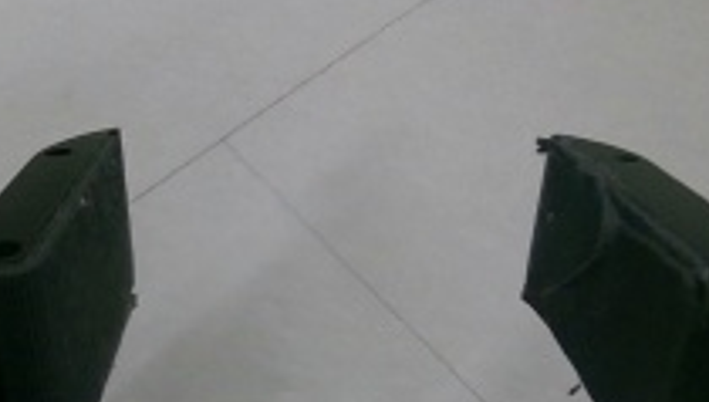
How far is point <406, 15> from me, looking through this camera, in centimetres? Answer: 18.7 centimetres
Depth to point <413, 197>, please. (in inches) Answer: 6.4 inches
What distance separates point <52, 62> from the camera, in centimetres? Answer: 16.2 centimetres
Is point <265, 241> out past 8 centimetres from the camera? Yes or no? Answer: yes
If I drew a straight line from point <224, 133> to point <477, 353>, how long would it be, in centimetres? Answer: 7.1 centimetres
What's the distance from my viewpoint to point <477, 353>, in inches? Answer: 5.8 inches
